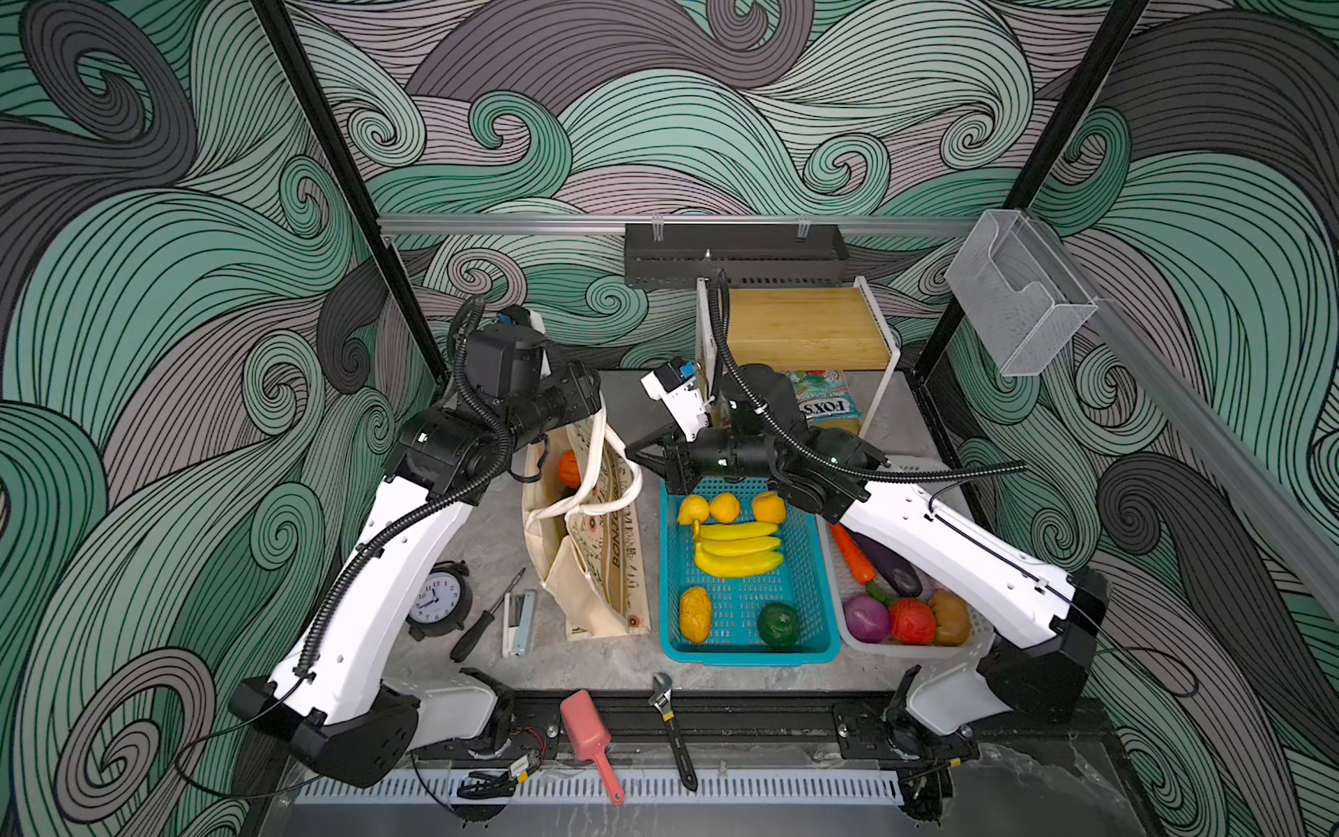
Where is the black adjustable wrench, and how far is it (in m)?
(662, 696), 0.775 m
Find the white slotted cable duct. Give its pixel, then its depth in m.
(645, 788), 0.707 m
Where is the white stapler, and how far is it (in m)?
(519, 610), 0.844 m
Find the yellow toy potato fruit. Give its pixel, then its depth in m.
(695, 608), 0.823 m
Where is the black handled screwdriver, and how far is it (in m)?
(469, 640), 0.820 m
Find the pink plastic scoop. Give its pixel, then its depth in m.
(587, 730), 0.732 m
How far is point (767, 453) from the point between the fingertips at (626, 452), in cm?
19.3
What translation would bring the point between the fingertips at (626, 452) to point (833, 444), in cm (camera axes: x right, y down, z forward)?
21.1, -1.9, -15.2
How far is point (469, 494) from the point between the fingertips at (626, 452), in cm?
26.4
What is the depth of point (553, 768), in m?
0.715
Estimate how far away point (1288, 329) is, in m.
0.549
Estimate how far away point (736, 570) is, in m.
0.887
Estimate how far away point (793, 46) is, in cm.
76.8
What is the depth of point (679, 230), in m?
0.961
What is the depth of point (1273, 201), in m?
0.561
